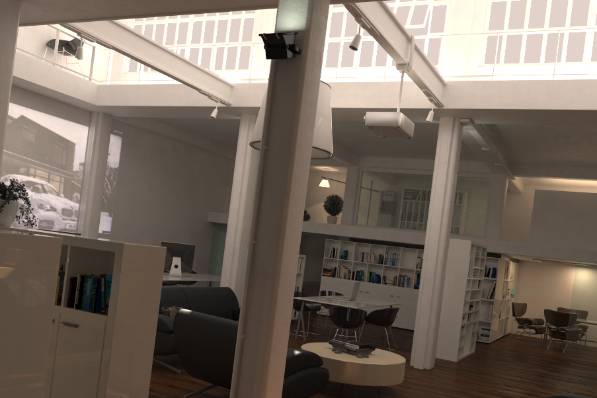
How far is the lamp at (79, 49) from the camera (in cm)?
929.0
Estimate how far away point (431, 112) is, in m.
10.505
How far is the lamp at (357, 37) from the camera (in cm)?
732.9
